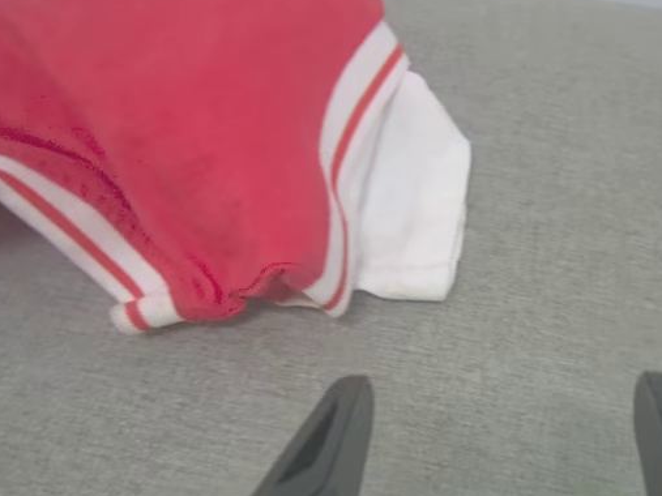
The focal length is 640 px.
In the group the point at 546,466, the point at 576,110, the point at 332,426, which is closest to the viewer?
the point at 332,426

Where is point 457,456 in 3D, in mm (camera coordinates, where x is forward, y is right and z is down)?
(181, 36, 60)

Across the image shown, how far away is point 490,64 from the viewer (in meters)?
0.306

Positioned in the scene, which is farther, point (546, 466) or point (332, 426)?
point (546, 466)

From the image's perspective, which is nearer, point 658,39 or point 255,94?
point 255,94

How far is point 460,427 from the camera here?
0.186 m

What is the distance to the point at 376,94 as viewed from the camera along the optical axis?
22.7 cm

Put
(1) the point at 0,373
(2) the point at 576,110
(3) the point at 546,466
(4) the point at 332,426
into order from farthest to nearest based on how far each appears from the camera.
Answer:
(2) the point at 576,110, (1) the point at 0,373, (3) the point at 546,466, (4) the point at 332,426

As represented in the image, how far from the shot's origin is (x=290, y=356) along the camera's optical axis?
209 millimetres

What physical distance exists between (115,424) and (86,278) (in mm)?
56

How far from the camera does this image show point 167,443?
19.7cm

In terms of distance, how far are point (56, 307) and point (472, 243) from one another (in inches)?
5.43

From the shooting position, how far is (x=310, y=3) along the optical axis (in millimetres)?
237

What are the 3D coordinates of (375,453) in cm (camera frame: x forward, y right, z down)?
(18.5, 1.3, 5.9)

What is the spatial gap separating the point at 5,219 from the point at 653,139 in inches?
10.04

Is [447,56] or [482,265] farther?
[447,56]

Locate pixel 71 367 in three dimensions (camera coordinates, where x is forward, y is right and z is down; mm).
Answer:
(217, -77, 37)

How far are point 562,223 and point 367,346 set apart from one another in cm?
8.9

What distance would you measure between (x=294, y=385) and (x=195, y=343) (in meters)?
0.035

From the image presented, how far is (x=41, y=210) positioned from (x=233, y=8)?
0.292 feet

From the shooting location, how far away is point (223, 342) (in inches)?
8.44

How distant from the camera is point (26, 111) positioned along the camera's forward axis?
223 millimetres

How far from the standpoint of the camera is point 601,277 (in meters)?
0.216
